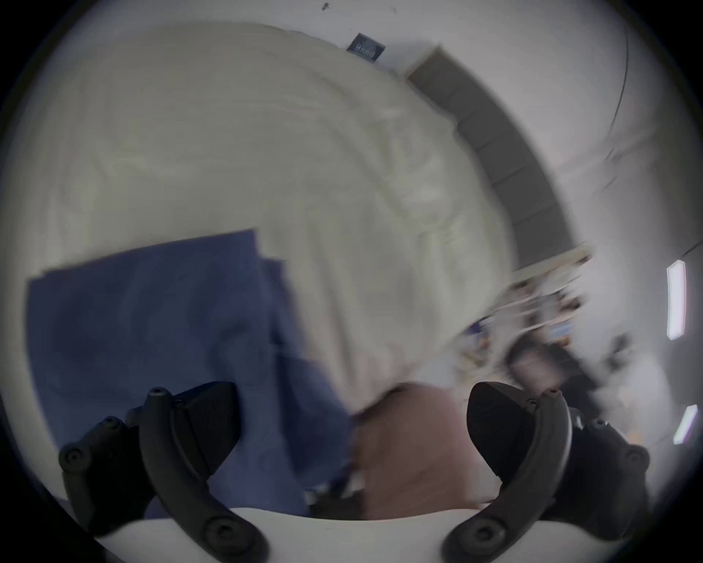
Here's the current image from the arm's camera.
Seen from the camera, pixel (x=389, y=206) lies at a depth of 29.5cm.
The real-world distance between pixel (x=450, y=164) and pixel (x=385, y=278) is approximately 53.7cm.
In terms of distance to the camera, between pixel (x=450, y=164) and pixel (x=300, y=264) the larger belongs to pixel (x=450, y=164).
The range from the camera to pixel (x=531, y=250) is 55.5cm.
Between pixel (x=296, y=216) and pixel (x=494, y=199), the one more in the foreground is pixel (x=296, y=216).
The camera depth at pixel (x=385, y=278) is 26.3cm.
The segment joining pixel (x=296, y=216) and pixel (x=531, y=250) has a length of 77.9cm.
